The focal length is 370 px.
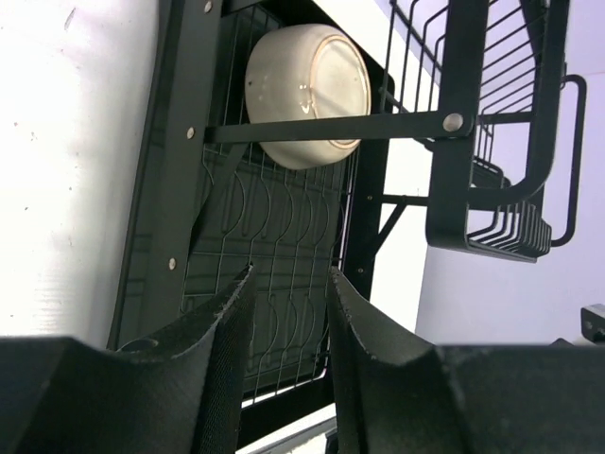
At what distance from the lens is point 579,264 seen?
74.3 centimetres

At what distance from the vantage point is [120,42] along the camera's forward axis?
0.305 metres

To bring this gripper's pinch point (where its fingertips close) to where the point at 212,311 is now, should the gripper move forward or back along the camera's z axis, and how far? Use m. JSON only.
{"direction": "back", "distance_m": 0.051}

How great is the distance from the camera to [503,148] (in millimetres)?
855

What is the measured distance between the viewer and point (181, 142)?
0.880ft

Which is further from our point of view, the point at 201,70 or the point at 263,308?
the point at 263,308

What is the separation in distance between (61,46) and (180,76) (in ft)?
0.299

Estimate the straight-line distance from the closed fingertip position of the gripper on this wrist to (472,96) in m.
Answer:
0.110

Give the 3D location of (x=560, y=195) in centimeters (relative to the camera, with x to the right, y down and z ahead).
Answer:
(53.4, -7.4, 77.5)

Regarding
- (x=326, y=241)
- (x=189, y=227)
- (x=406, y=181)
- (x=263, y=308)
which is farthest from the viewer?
(x=406, y=181)

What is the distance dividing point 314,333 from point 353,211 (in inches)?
6.85

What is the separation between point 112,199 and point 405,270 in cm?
62.0

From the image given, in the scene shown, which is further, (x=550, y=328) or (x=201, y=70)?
(x=550, y=328)

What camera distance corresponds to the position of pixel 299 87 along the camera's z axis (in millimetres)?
314

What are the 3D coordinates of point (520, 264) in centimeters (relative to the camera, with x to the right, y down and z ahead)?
(46.9, 7.6, 80.9)

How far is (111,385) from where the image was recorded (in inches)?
1.58

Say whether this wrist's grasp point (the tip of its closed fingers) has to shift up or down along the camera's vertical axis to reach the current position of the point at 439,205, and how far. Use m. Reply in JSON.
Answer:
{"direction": "up", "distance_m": 0.035}

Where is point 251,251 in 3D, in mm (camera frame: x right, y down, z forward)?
(-63, 23, 409)

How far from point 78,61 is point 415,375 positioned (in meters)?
0.342

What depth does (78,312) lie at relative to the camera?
29.9cm

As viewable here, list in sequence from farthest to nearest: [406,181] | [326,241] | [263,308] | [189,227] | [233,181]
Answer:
[406,181] → [326,241] → [263,308] → [233,181] → [189,227]

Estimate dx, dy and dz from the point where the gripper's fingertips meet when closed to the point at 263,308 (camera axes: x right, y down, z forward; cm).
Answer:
(-4.5, 6.7, 28.2)

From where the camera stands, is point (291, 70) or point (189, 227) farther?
point (291, 70)

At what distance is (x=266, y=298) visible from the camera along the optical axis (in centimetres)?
43.3

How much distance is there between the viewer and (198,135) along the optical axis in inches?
10.10

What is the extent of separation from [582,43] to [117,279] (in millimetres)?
831

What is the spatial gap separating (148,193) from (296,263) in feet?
0.723
